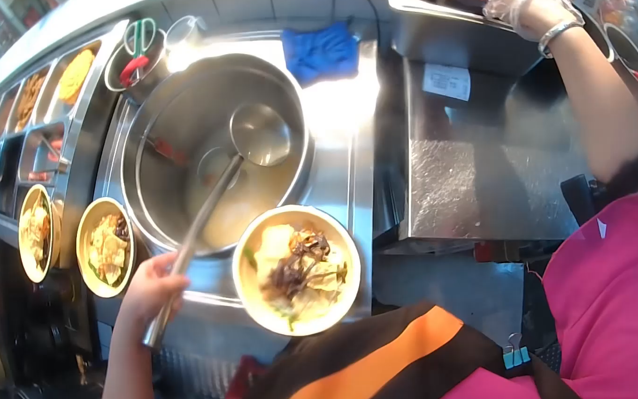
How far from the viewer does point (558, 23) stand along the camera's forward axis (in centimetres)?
15.7

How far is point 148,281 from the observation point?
295 millimetres

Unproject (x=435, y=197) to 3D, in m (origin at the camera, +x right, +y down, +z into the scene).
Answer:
(0.160, -0.003, 0.376)

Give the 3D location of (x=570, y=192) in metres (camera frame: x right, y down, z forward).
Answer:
(0.236, -0.008, 0.197)

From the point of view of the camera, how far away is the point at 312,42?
0.56m

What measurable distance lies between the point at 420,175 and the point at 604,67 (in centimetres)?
28.4

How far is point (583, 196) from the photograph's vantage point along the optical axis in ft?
0.60

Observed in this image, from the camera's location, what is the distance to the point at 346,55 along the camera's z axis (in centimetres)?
55.7

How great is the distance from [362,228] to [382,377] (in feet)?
0.97

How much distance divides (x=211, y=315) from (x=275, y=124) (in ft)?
3.01

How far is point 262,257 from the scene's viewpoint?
427 millimetres

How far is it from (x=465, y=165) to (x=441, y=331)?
0.821ft

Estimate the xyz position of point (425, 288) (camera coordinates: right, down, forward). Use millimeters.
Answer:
(440, 380, 1118)

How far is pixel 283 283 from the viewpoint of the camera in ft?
1.31

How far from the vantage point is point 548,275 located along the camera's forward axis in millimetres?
222

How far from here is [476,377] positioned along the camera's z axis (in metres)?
0.18
